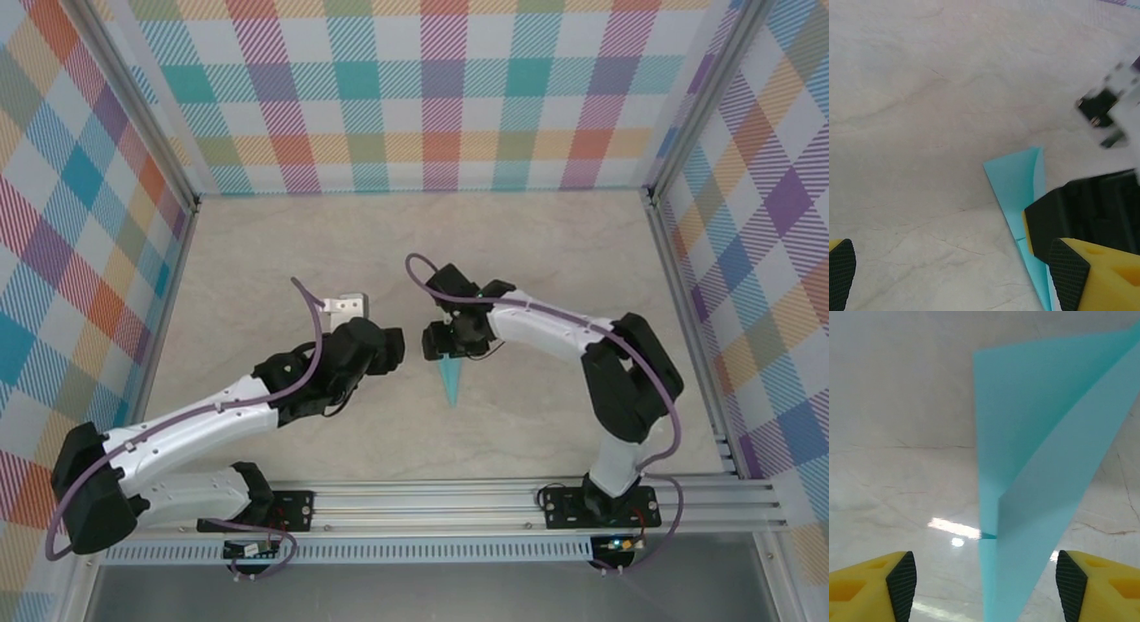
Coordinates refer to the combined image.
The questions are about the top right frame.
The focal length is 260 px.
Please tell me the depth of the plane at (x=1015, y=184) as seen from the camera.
I'd say 31.2 cm.
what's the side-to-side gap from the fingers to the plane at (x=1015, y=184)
8.0 cm right to line up with the plane at (x=1015, y=184).
